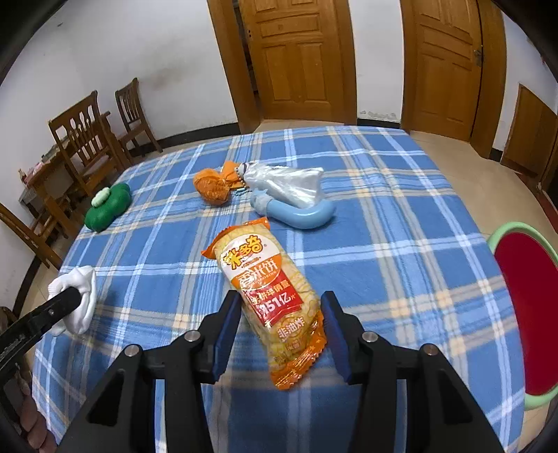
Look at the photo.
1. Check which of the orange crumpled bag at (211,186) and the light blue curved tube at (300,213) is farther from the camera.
The orange crumpled bag.
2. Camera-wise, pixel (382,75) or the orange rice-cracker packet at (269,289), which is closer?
The orange rice-cracker packet at (269,289).
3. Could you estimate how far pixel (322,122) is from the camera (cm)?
164.6 cm.
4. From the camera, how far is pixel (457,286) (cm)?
11.6 cm.
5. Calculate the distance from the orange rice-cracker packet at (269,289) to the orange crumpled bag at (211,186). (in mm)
133 mm.
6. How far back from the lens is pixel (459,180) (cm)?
98.7 cm.
